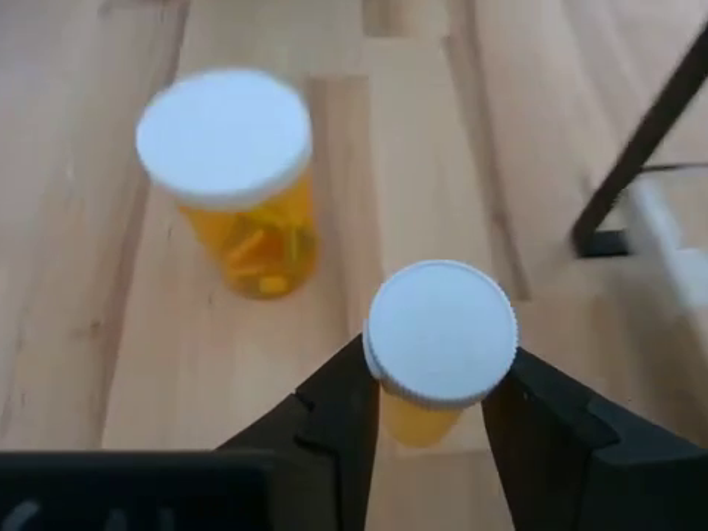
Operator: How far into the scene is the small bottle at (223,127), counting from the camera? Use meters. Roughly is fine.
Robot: 0.13 m.
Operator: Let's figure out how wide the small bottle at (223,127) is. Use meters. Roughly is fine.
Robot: 0.04 m.
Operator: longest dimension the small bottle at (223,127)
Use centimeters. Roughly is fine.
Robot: 7 cm.
